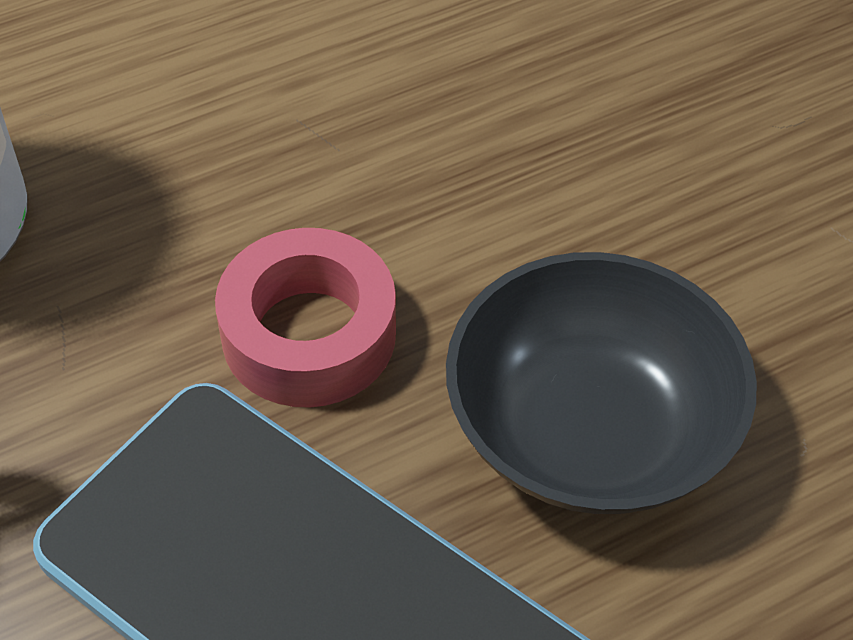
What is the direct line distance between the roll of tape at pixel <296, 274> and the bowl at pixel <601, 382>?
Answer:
approx 4 inches
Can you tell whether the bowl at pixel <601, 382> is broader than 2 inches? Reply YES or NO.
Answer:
YES
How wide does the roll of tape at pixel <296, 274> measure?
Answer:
2 inches wide.
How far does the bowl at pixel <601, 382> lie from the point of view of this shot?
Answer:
Roughly 17 inches from the viewpoint.
